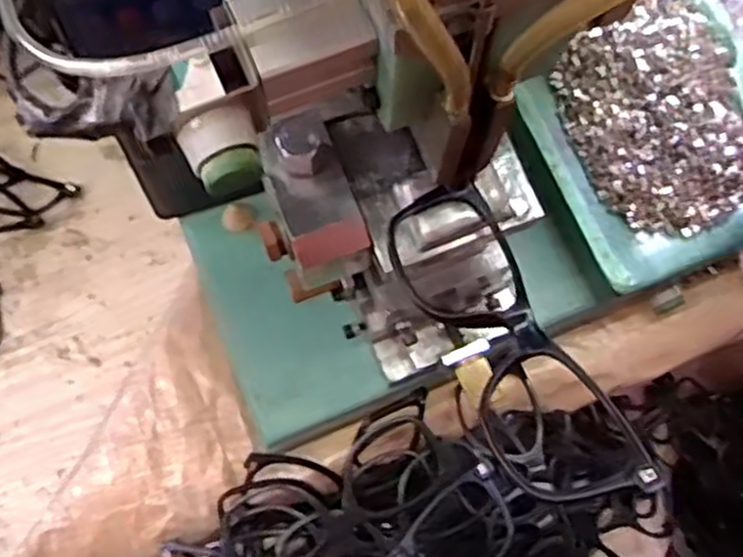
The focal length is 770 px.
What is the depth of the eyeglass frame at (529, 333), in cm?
29.1
